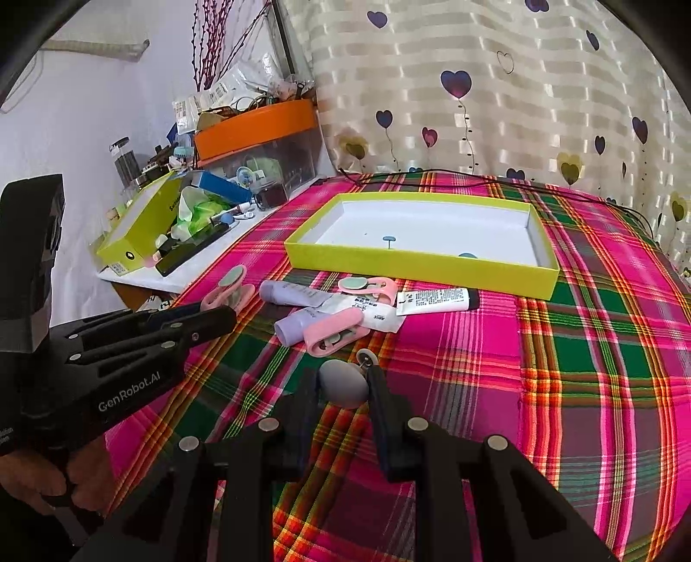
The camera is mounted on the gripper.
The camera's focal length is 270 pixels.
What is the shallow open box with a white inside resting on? It is resting on the table covered with a plaid cloth.
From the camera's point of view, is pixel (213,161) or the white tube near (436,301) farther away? pixel (213,161)
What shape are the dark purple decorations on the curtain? They are heart-shaped.
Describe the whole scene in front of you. A table covered with a bright plaid cloth holds a shallow open box with yellow-green sides, along with several tubes and pink clips. A pale curtain with hearts hangs behind it, and a cluttered white surface with an orange-lidded container is to the left. Black gripper arms are in the foreground, one of them marked GenRobot.AI.
